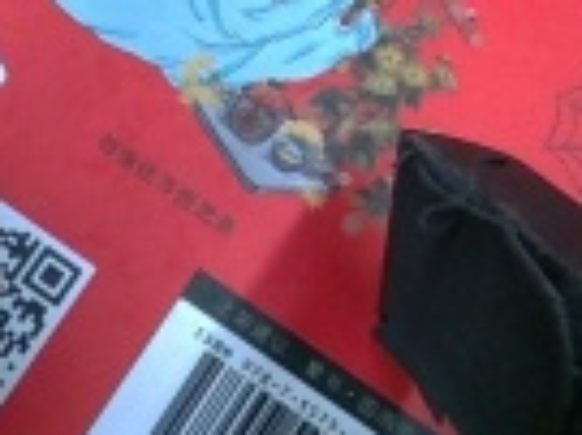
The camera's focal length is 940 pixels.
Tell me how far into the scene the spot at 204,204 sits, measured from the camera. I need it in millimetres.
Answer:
110
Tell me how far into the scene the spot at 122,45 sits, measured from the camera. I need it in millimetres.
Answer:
111
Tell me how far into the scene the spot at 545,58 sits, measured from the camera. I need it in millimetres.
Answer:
124
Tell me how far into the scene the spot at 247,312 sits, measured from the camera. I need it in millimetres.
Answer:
110
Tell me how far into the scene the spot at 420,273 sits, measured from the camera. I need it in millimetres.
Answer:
92
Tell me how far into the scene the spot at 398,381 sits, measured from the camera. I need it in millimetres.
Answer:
113
